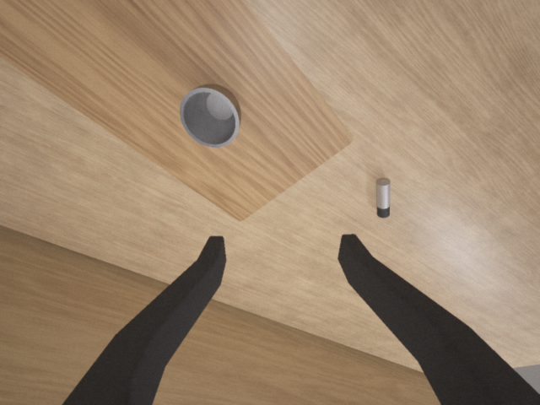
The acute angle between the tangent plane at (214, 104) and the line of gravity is 90 degrees.
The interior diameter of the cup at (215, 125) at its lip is 2 in.
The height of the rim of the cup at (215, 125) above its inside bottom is 2 in.
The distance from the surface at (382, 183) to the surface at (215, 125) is 9 in.
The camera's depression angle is 49 degrees.
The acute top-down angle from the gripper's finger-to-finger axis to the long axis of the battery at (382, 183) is 71 degrees.
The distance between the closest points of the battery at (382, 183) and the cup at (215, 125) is 8 in.
